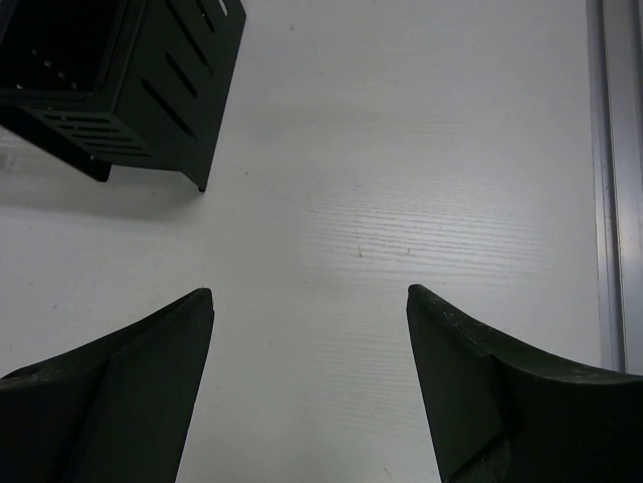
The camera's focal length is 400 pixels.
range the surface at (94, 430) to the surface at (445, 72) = 36 centimeters
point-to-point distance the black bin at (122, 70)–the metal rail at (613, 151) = 37 centimeters
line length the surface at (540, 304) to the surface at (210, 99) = 31 centimeters
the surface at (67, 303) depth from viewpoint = 34 centimeters
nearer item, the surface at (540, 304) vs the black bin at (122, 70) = the black bin at (122, 70)
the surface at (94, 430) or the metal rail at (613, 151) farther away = the metal rail at (613, 151)
